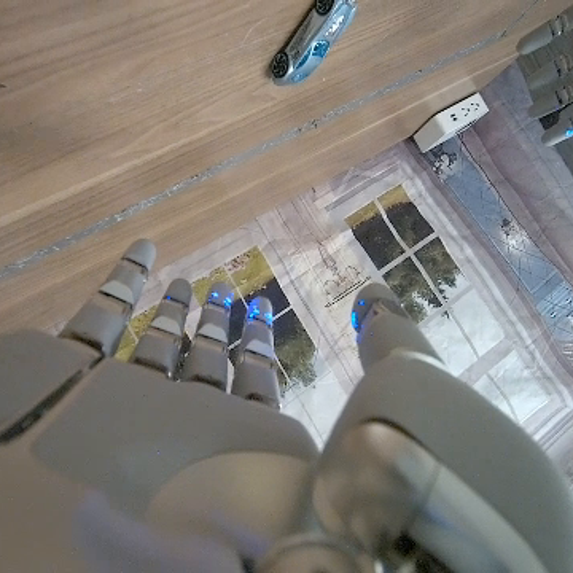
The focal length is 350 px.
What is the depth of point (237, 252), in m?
0.65
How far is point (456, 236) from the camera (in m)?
0.75
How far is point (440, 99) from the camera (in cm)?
65.2
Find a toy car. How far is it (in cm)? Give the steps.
Pixel: (309, 37)
Opposite edges: (296, 28), (328, 51)
Apparent size = √((328 − 296)² + (51 − 28)²) = 39 px
Physical size ≈ 2.8 cm
Distance = focal length × physical size / apparent size = 350 × 2.8 / 39 = 25.1 cm
